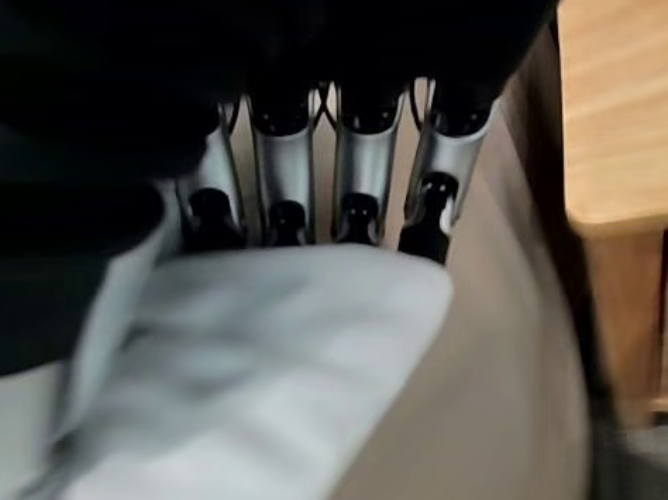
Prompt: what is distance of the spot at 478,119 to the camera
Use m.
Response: 0.124

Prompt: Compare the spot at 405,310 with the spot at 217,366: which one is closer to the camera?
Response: spot at 217,366

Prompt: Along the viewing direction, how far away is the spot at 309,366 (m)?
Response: 0.091

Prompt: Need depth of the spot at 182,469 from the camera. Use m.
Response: 0.074

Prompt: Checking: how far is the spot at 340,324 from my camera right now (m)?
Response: 0.099

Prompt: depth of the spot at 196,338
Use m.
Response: 0.089

